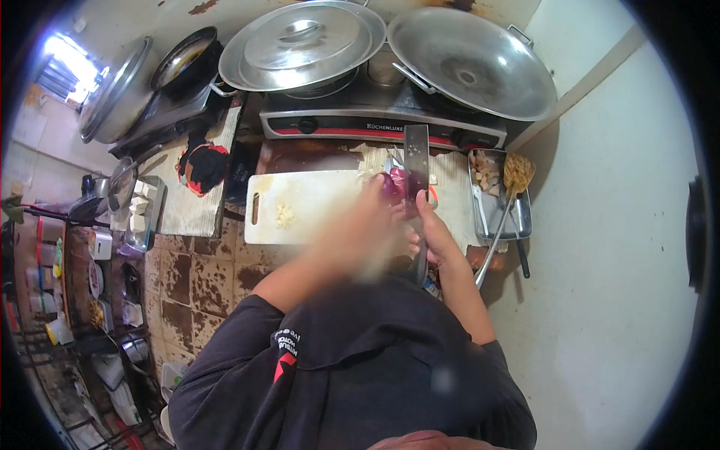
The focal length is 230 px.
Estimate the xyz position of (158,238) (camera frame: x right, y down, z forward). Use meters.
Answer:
(-1.694, 0.043, 1.513)

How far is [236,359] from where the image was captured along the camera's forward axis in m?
0.174

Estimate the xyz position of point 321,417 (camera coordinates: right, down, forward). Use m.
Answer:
(-0.025, 0.151, 0.144)

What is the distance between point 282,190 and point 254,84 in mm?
305

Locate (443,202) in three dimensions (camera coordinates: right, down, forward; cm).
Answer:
(25.0, -8.5, 58.6)

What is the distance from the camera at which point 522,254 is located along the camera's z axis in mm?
471

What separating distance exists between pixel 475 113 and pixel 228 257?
1530 millimetres

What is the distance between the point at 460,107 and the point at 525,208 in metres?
0.347

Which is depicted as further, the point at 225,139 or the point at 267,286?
the point at 225,139

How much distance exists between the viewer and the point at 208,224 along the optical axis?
1.842 feet

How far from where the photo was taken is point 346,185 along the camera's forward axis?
0.597 meters

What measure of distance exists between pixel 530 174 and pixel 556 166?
104 millimetres

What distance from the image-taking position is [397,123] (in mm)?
557

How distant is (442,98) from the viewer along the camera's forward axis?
1.703 ft

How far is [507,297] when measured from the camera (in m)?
0.705

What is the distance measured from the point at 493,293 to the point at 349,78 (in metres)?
0.929

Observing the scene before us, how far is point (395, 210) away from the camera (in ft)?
1.359

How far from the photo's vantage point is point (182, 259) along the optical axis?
1.465 meters

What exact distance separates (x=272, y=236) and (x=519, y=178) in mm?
734

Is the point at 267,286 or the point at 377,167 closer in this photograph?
the point at 267,286
